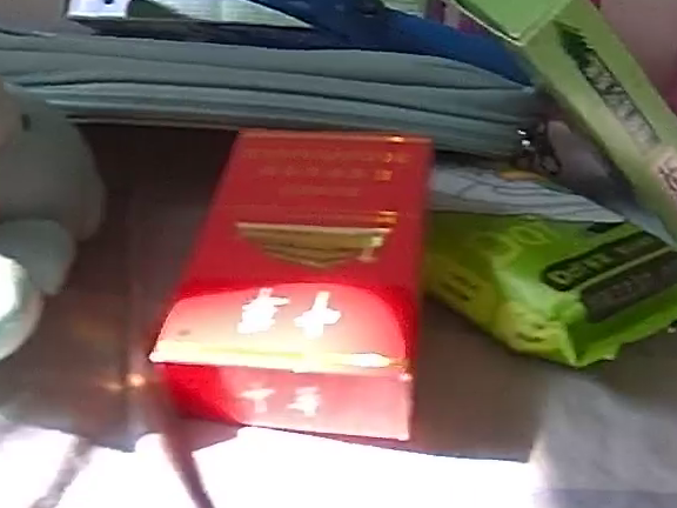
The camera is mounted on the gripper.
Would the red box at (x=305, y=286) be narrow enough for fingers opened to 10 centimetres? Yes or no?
Yes

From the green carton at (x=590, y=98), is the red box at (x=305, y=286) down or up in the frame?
Down

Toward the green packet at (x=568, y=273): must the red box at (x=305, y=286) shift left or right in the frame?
Right

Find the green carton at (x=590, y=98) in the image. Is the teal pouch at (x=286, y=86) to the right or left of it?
Left

